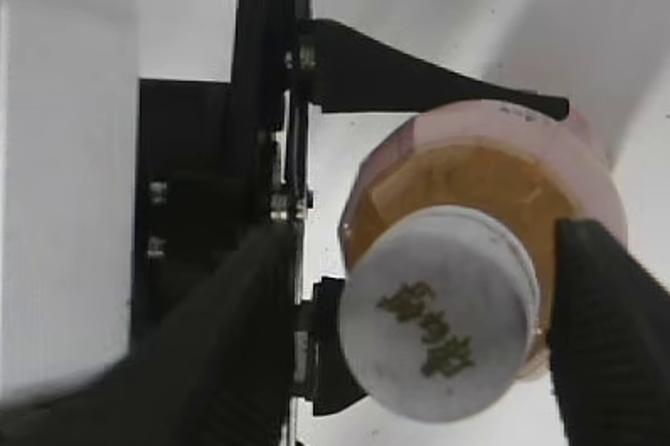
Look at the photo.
> In the picture, is moving to the white cap at column 440, row 302 from the centre a move towards or away from the right edge?
towards
> Were the bottle at column 500, row 189 exchanged with an item placed at the very middle of the picture, in which direction, left or right, would the item be carried?
right
